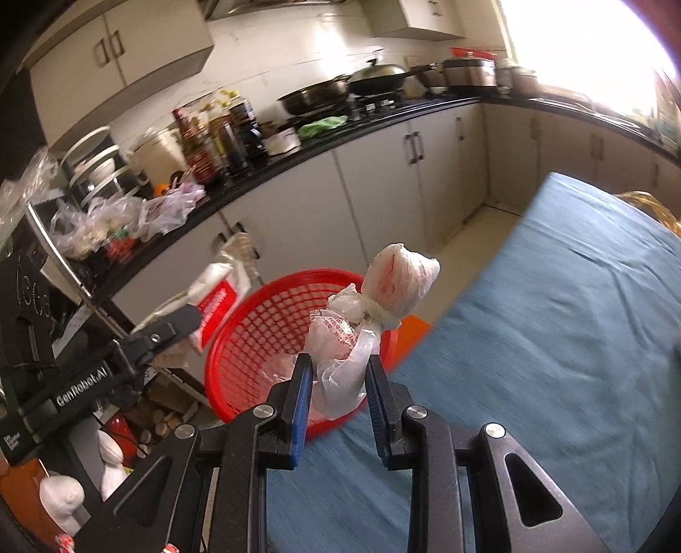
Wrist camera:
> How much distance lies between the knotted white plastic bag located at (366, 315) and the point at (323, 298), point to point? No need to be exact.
212 millimeters
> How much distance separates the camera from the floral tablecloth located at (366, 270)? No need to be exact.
floral tablecloth not found
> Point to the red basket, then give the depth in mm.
(264, 328), 340 millimeters
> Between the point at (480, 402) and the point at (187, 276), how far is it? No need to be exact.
707 millimeters
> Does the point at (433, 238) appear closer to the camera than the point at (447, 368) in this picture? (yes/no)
no
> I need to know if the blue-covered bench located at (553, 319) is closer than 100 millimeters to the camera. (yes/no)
no
